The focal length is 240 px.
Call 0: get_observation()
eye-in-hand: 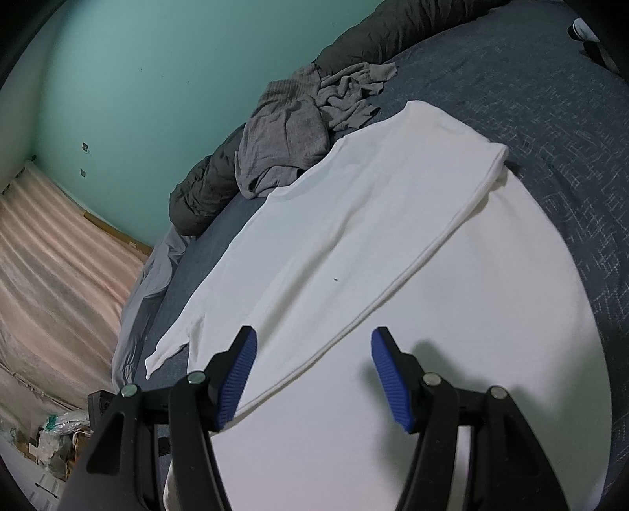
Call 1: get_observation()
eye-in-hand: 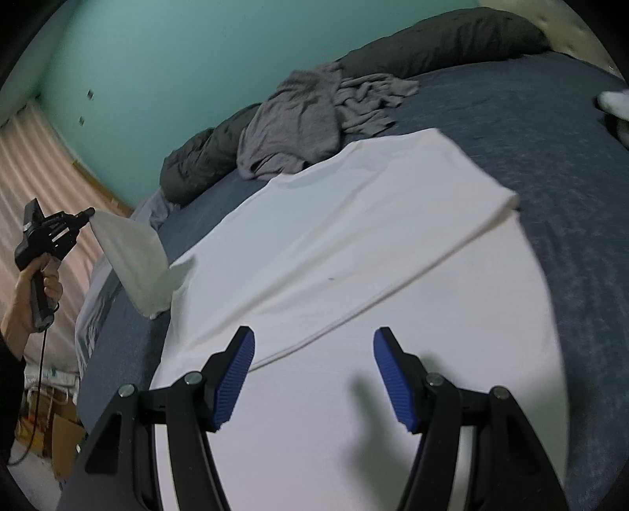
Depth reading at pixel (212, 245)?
Approximately 18.0 inches.
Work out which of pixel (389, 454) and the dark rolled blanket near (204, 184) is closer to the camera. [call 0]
Pixel (389, 454).
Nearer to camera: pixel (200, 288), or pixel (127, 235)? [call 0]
Pixel (200, 288).
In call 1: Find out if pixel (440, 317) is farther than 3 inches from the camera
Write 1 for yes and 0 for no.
1
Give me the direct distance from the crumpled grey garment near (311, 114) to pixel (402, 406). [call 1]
Approximately 22.7 inches.
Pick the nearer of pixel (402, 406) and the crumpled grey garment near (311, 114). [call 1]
Pixel (402, 406).
